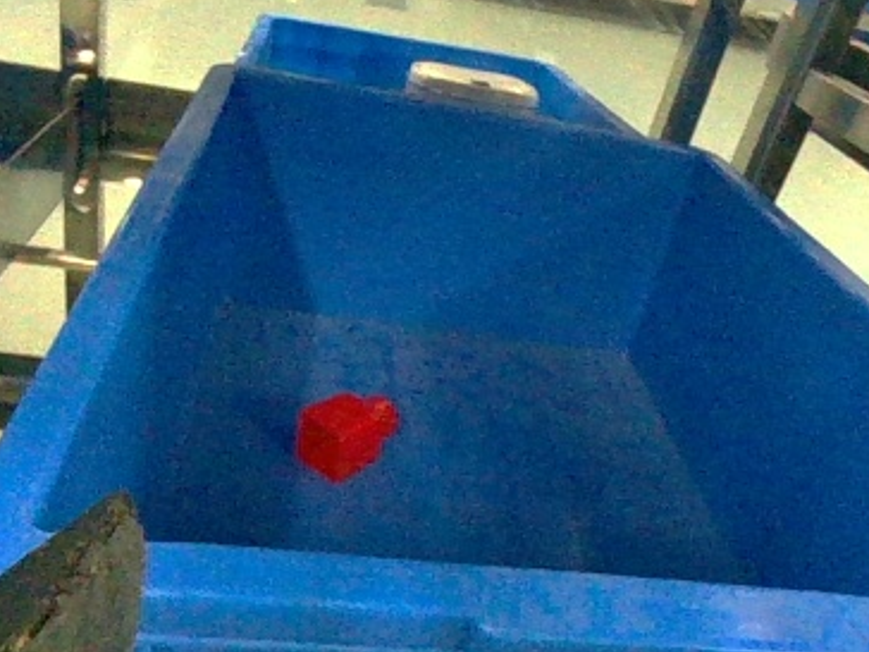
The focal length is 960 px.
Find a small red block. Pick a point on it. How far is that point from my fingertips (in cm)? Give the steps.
Where the fingertips would meet: at (544, 530), depth ~ 10.1 cm
Small red block: at (349, 433), depth ~ 52.2 cm
Ahead = object depth - fingertip depth = 52.2 - 10.1 = 42.1 cm
Right of the fingertips ~ -6.9 cm
Down from the fingertips ~ 4.2 cm
Total distance = sqrt(ahead**2 + right**2 + down**2) = sqrt(42.1**2 + (-6.9)**2 + 4.2**2) = 42.9 cm
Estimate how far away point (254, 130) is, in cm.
63.1
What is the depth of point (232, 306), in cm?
67.8
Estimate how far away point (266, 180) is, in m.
0.650
